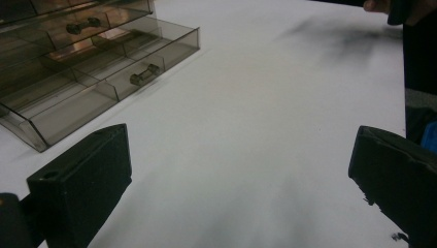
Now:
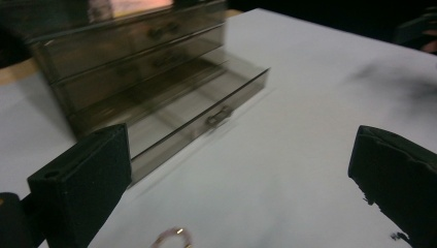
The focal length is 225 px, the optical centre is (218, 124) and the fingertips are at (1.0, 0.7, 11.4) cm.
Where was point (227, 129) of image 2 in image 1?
[157, 87]
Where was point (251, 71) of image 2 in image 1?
[180, 31]
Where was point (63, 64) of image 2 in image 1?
out of view
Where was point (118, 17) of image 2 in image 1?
out of view
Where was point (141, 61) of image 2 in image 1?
[50, 25]
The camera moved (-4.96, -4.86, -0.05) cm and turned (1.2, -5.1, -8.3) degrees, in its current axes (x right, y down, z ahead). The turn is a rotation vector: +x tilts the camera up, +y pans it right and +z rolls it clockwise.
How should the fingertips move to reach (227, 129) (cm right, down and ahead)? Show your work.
Same point in image 1: (157, 87)
Lens distortion: small
With the camera's turn undone = (157, 87) rotated by (-1.2, 5.1, 8.3) degrees = (184, 86)
Disparity in x = 184 − 227 = -43 px
Pixels from centre = 184 − 218 = -34 px
Depth = (focal length × move right − pixels from centre × move ahead) / disparity = (225 × (-4.96) − (-34) × (-0.05)) / (-43) = (-1116 − 1.7) / (-43) = -1117.7 / (-43) = 26.0 cm
Right of the camera = (x − centre x) × depth / focal length = (227 − 218) × 26.0 / 225 = 1.0 cm
Down from the camera = (y − centre y) × depth / focal length = (129 − 124) × 26.0 / 225 = 0.6 cm
Offset = (right, down, depth) − fingertips = (1.0, 0.6, 26.0) − (1.0, 0.7, 11.4) = (0.0, -0.1, 14.6) cm
Between the fingers? no
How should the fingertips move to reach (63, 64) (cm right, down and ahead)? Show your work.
Same point in image 1: out of view, so can't triangulate
Depth by eye ≈ 17.6 cm
Right of the camera ≈ -12.3 cm
Down from the camera ≈ -4.7 cm
Offset = (right, down, depth) − fingertips = (-12.3, -4.7, 17.6) − (1.0, 0.7, 11.4) = (-13.3, -5.4, 6.2) cm
Between the fingers? no
